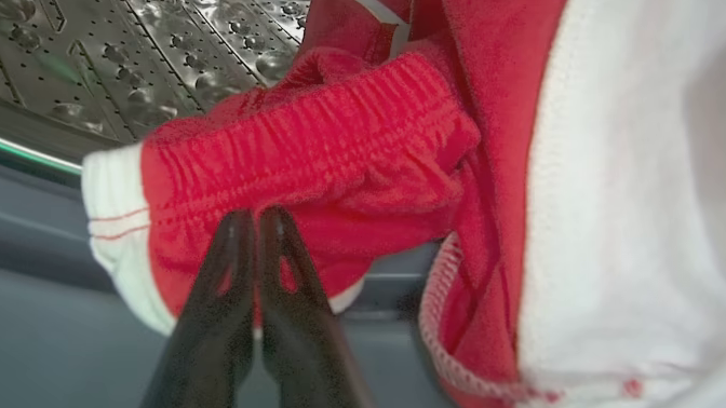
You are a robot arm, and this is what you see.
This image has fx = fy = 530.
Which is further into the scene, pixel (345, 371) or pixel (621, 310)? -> pixel (621, 310)
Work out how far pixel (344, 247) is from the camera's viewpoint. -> 0.12 metres
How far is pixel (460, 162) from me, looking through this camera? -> 0.12 metres
